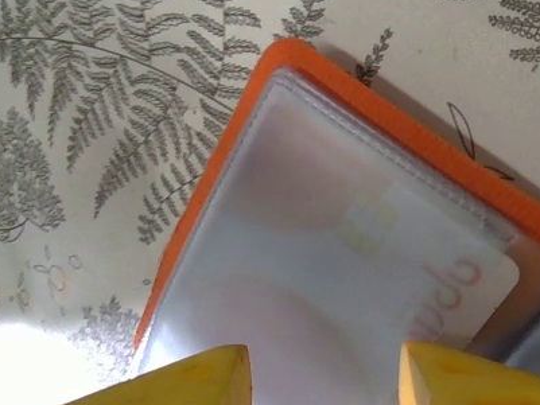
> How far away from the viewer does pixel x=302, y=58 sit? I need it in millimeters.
approximately 106 millimeters
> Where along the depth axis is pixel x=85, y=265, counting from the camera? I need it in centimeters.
approximately 17.8 centimeters
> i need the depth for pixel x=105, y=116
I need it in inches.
approximately 6.3 inches
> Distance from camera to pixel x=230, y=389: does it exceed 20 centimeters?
no
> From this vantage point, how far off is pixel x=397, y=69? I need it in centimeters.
approximately 10.1 centimeters
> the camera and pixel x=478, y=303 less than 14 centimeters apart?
yes
